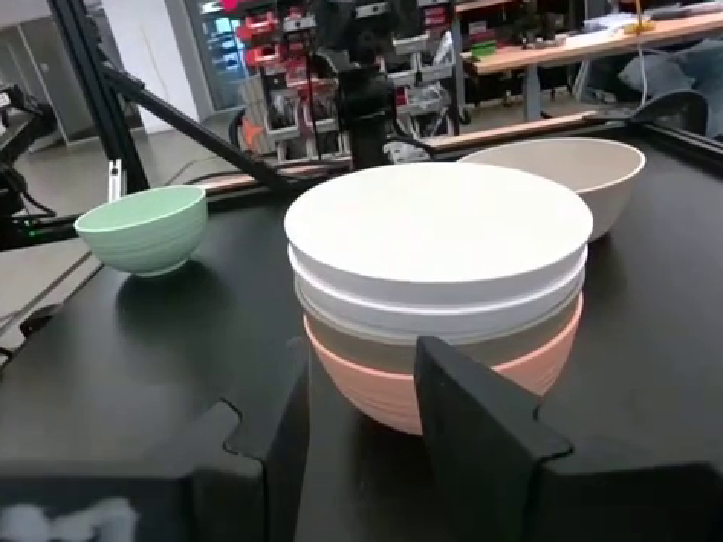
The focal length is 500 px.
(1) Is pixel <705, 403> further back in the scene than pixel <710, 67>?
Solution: Nope
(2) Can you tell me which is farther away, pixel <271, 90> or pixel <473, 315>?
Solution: Pixel <271, 90>
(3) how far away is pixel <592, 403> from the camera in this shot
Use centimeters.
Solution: 29.7 cm
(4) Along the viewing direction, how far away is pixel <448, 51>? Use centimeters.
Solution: 229.9 cm
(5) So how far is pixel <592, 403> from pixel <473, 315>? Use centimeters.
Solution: 14.6 cm
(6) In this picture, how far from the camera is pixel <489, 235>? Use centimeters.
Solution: 22.6 cm
